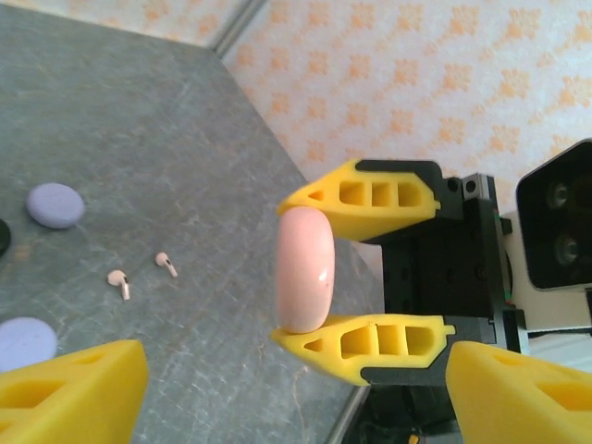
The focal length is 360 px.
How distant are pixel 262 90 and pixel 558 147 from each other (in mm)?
603

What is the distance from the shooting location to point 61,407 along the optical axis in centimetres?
6.0

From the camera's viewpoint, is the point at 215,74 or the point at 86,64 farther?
the point at 215,74

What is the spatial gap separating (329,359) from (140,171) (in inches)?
16.80

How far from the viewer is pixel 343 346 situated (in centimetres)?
14.4

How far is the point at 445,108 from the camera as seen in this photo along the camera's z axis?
26.76 inches

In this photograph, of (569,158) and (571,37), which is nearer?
(569,158)

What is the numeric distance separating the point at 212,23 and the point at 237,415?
0.770m

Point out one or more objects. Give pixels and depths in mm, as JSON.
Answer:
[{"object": "worktop", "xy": [185, 140], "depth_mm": 582}]

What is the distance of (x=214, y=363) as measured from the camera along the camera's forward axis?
1.337ft

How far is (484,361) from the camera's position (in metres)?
0.077

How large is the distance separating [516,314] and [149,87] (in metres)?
0.605

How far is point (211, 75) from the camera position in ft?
2.472

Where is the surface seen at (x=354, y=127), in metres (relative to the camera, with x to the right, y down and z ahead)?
(0.134, -0.203, 0.770)

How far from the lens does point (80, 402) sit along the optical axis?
0.213 ft

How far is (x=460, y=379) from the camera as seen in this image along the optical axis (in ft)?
0.280

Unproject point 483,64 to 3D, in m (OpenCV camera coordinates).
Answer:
(0.337, -0.278, 0.633)

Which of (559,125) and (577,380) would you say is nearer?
(577,380)
